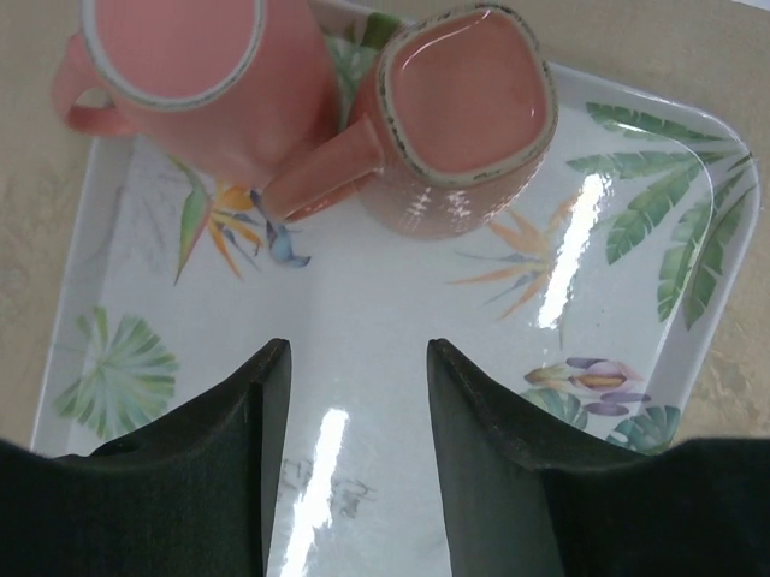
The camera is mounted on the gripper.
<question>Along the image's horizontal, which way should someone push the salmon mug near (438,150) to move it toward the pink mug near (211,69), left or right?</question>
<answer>left</answer>
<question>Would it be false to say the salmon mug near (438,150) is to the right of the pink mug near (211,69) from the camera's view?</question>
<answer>no</answer>
